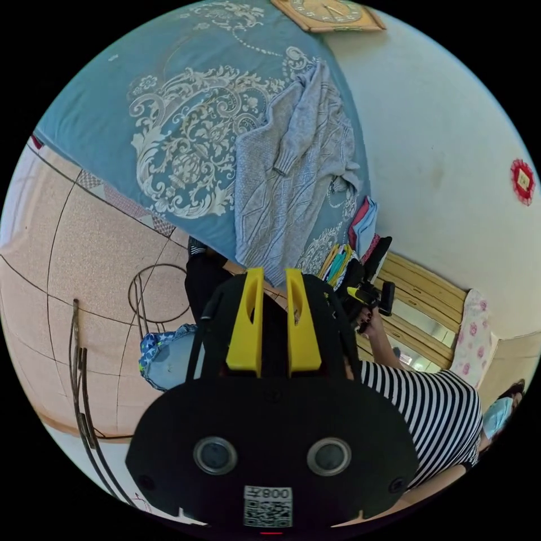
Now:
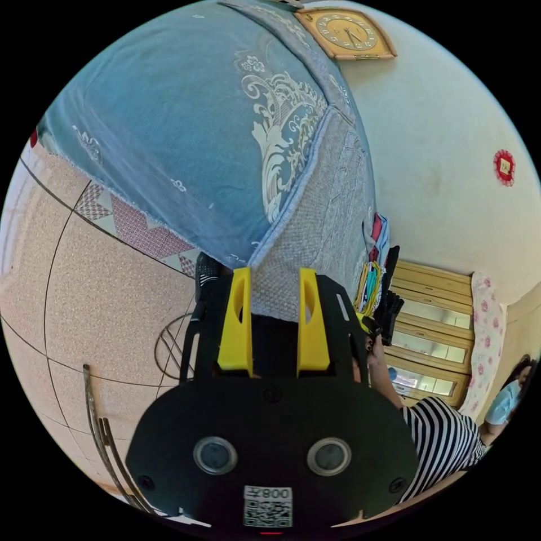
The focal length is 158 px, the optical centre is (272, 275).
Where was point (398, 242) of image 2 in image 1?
[391, 233]
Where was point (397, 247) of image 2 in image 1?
[389, 238]
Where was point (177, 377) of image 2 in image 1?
[146, 318]
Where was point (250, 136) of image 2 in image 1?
[130, 147]
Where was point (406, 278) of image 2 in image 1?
[394, 273]
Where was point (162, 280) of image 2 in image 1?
[137, 234]
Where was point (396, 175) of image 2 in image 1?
[391, 158]
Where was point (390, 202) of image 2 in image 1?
[384, 187]
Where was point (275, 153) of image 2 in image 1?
[151, 149]
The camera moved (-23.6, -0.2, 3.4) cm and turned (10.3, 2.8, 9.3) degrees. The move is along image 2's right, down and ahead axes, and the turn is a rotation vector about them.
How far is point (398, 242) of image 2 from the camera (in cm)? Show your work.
Same point in image 1: (391, 233)
Lens distortion: too large to triangulate
Estimated depth ≈ 116.4 cm
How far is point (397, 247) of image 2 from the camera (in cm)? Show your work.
Same point in image 1: (389, 238)
Lens distortion: too large to triangulate
Estimated depth ≈ 107.1 cm
